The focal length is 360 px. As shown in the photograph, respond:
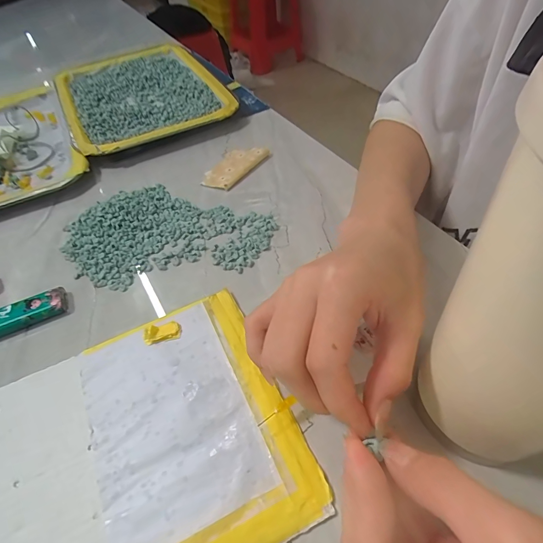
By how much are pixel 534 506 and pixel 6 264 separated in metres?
0.40

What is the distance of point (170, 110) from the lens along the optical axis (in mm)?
453

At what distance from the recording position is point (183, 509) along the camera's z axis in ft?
0.60

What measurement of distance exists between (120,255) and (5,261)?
107 mm

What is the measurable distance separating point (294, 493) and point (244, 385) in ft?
0.21

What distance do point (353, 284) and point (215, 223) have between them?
0.19 meters

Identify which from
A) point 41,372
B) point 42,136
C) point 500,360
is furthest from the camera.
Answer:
point 42,136

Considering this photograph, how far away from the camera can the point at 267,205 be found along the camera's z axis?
13.35 inches

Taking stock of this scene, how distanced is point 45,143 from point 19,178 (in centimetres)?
8.1

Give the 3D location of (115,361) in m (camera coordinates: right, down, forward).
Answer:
(-0.103, 0.060, 0.239)

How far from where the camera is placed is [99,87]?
0.52 m

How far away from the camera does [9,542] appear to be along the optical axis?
18.1 centimetres

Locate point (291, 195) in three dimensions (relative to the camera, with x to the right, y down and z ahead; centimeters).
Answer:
(2.0, -7.3, 34.6)

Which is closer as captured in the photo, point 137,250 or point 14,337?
point 14,337

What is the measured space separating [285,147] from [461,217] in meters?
0.19

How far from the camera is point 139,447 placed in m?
0.20

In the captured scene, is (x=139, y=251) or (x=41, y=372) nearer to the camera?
(x=41, y=372)

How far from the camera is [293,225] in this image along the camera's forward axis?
0.32m

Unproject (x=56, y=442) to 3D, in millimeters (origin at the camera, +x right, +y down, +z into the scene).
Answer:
(-125, 99, 210)

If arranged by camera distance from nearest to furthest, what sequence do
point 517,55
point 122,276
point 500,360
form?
point 500,360, point 517,55, point 122,276

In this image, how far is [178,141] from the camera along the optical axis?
0.41 meters

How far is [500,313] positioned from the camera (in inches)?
5.20
